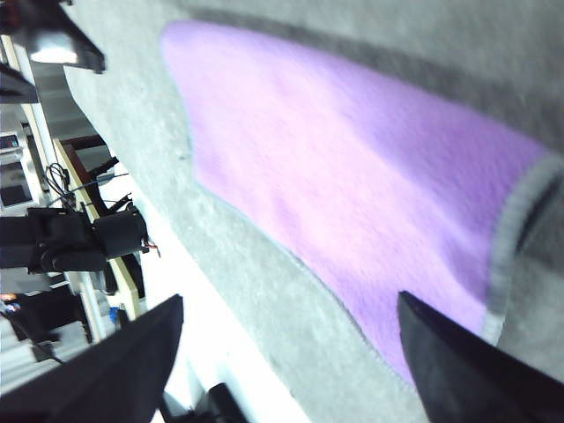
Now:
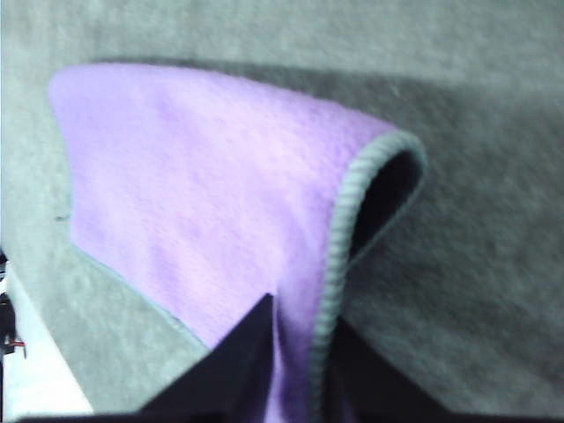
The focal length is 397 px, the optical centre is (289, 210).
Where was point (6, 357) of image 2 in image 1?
[143, 255]
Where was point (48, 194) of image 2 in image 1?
[164, 129]
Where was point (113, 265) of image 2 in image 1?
[237, 205]
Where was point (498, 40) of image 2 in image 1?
out of view
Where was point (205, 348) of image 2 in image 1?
[324, 286]
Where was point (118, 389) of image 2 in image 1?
[247, 294]
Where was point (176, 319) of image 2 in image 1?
[298, 259]
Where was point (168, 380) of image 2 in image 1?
[292, 295]
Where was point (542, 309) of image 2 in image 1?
out of view
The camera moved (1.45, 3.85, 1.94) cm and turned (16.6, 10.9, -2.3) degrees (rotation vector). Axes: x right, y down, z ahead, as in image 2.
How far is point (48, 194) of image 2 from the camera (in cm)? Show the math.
In image 1: (164, 129)
Lens distortion: small
Without the rotation = (164, 129) rotated by (-16.6, -10.9, 2.3) degrees = (79, 237)
Shift in y = 237 - 194 = 43 px
Pixels from centre = 237 - 210 = 27 px
Depth = (focal length · move down - pixels from centre · move ahead) / shift = (397 · 3.85 - 27 · 1.94) / 43 = (1528.45 - 52.38) / 43 = 1476.07 / 43 = 34.3 cm
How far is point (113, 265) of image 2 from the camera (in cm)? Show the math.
In image 1: (237, 205)
Lens distortion: small
Without the rotation = (237, 205) rotated by (-16.6, -10.9, 2.3) degrees = (151, 322)
Shift in y = 322 - 265 = 57 px
Pixels from centre = 322 - 210 = 112 px
Depth = (focal length · move down - pixels from centre · move ahead) / shift = (397 · 3.85 - 112 · 1.94) / 57 = (1528.45 - 217.28) / 57 = 1311.17 / 57 = 23.0 cm
